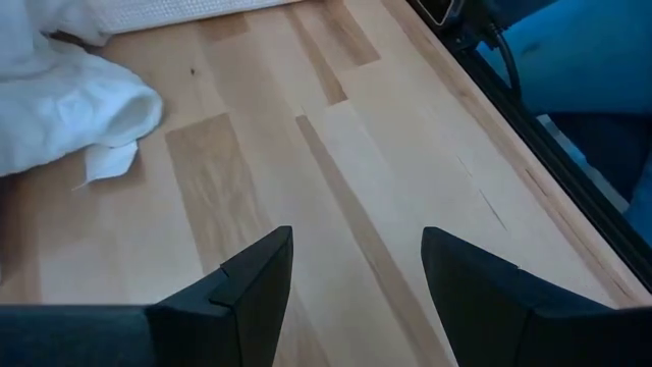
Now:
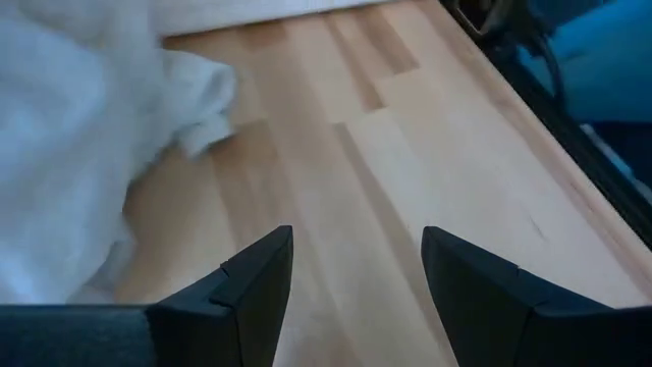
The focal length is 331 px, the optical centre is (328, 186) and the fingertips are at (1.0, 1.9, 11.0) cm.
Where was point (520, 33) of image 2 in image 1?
[476, 25]
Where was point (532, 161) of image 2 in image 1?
[491, 151]
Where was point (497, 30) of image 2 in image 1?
[456, 21]
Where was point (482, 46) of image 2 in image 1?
[442, 37]
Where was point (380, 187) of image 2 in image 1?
[344, 180]
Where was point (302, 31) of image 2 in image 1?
[263, 21]
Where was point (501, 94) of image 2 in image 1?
[461, 85]
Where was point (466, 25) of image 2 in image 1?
[425, 17]
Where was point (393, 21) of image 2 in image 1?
[354, 12]
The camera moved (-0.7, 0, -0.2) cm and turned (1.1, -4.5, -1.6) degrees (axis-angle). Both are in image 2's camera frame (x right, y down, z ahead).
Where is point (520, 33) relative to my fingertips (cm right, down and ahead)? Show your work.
Same point in image 1: (476, 25)
Lens distortion: small
Without the rotation = (476, 25) rotated by (-1.1, 4.5, 1.6) degrees = (511, 31)
Parallax in x = 511 - 520 = -9 px, too small to triangulate
Depth ≈ 24.4 cm
Right of the camera ≈ 14.3 cm
Down from the camera ≈ -11.5 cm
Offset = (right, down, depth) - fingertips = (14.3, -11.5, 24.4) - (1.0, 1.9, 11.0) = (13.3, -13.4, 13.4) cm
Is that point where the fingertips would close? no
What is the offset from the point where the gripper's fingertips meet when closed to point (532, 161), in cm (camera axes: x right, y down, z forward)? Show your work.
Same point in image 1: (491, 151)
Lens distortion: small
Without the rotation = (491, 151) rotated by (-1.1, 4.5, 1.6) degrees = (525, 161)
Parallax in x = 525 - 532 = -7 px, too small to triangulate
Depth ≈ 22.6 cm
Right of the camera ≈ 14.1 cm
Down from the camera ≈ -1.7 cm
Offset = (right, down, depth) - fingertips = (14.1, -1.7, 22.6) - (1.0, 1.9, 11.0) = (13.1, -3.6, 11.6) cm
Is that point where the fingertips would close? no
